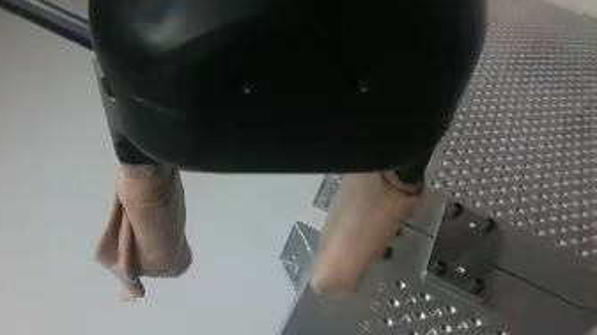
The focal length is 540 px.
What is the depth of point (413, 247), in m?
0.45
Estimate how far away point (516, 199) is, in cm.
51.7
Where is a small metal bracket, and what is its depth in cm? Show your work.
Location: (468, 240)
Edge pixels: (434, 242), (493, 260)
Apparent size = sqrt((493 - 434)^2 + (260 - 242)^2) = 62 px
Actual size ≈ 5.3 cm
Distance = focal length * actual size / apparent size = 540 * 5.3 / 62 = 46.2 cm
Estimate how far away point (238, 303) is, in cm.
37.6
